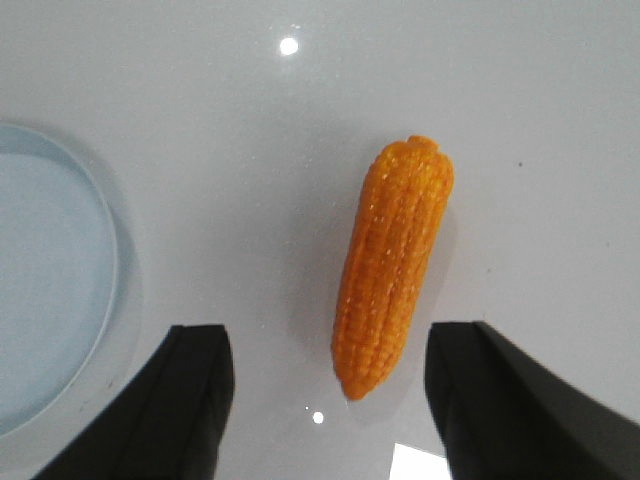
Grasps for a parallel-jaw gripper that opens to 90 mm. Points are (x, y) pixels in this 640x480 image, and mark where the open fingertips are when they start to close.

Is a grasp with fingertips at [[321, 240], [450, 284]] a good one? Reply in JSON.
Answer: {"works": true}

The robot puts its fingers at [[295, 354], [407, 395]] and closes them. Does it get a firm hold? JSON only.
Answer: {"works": false, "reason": "off_balance"}

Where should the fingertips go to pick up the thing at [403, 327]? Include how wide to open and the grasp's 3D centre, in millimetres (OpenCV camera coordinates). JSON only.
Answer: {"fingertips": [[330, 248], [439, 283]], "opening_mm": 65, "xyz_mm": [38, 21, 280]}

